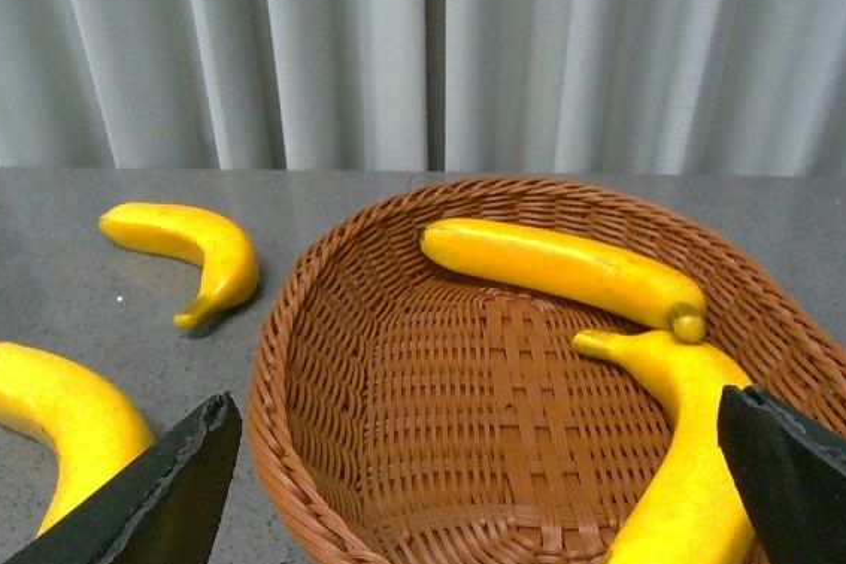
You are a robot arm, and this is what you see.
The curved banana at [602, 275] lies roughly 27.7 cm from the fingertips.
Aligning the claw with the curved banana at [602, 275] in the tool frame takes 10.5 cm right and 11.0 cm down.
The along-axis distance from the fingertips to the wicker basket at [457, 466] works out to 12.0 cm.
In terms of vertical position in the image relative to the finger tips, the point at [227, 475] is further down.
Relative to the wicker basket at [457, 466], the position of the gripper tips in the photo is higher.
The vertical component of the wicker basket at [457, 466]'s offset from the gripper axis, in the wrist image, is 14.9 cm down.
